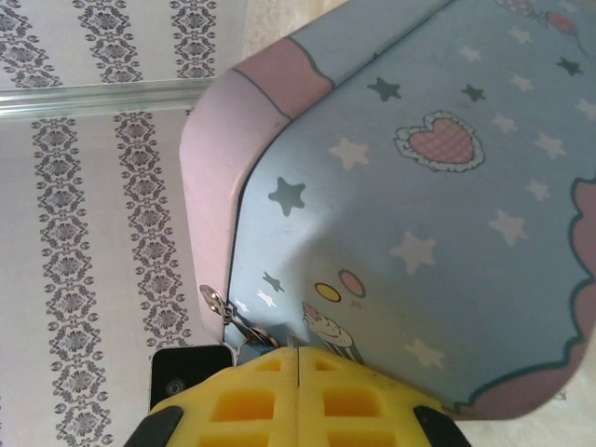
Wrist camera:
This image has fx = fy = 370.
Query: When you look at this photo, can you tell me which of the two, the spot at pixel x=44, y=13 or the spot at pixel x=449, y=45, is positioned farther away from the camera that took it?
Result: the spot at pixel x=44, y=13
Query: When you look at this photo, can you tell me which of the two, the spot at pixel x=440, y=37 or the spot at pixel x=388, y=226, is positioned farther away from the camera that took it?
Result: the spot at pixel x=440, y=37
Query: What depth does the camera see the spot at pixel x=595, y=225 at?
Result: 6.9 centimetres
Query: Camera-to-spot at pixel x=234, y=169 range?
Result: 7.3 centimetres
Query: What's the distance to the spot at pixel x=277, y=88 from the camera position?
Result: 7.3 centimetres
